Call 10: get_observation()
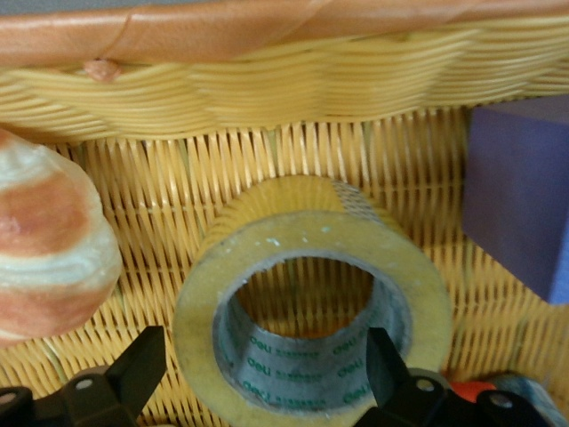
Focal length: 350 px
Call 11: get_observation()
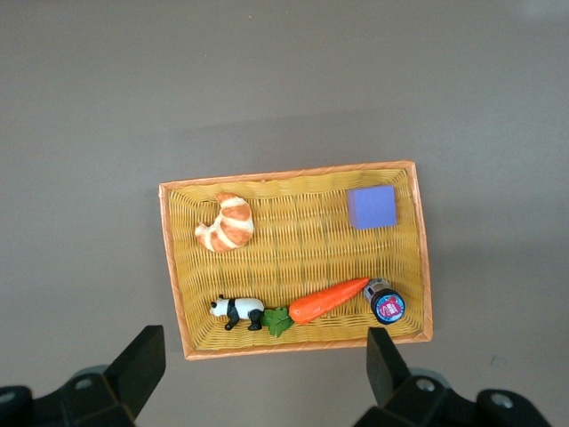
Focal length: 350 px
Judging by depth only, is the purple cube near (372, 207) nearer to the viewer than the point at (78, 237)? yes
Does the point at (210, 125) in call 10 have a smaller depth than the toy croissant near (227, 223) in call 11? yes
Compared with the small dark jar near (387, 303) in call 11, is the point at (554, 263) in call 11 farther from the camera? yes
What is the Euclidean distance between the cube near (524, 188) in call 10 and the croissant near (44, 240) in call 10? 6.8 inches
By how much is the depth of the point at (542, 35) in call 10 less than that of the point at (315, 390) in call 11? 20.2 inches
